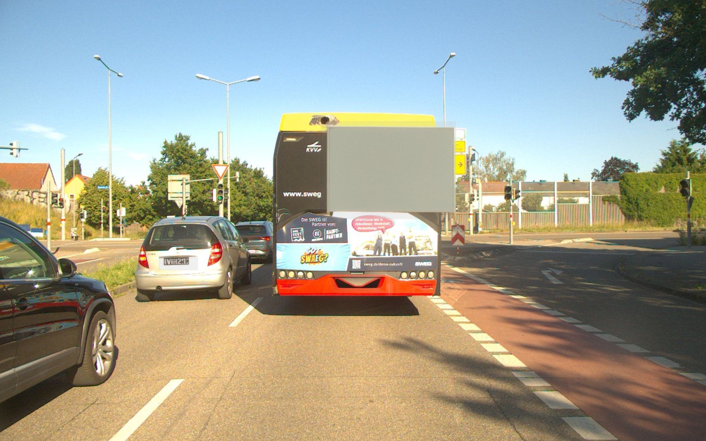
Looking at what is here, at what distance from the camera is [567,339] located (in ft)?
26.0

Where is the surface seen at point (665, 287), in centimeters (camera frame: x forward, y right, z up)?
(1364, 702, -143)

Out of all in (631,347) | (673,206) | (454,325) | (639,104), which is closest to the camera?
(631,347)

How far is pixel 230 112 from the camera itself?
108 ft

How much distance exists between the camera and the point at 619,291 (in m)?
13.3

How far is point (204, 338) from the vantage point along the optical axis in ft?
26.3

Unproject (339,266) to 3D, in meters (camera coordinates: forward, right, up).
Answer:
(9.06, -0.20, -0.65)

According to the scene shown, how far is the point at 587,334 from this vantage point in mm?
8322

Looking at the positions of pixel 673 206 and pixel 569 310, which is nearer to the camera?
pixel 569 310

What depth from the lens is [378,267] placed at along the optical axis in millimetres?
9024

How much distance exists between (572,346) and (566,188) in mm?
61733

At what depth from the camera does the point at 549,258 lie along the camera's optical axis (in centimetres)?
2313

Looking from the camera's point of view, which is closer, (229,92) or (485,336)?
(485,336)

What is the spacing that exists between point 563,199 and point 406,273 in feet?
199

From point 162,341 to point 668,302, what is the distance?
9288 mm

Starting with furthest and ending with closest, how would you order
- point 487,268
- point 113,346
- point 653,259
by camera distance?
1. point 653,259
2. point 487,268
3. point 113,346

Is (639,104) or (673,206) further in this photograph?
(673,206)

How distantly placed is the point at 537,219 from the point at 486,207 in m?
5.54

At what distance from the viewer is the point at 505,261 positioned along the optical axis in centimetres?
2200

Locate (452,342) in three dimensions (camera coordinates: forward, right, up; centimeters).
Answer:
(769, 126, -146)

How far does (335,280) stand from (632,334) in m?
4.21

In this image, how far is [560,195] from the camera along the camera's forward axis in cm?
7791

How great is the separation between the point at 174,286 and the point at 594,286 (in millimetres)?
9395
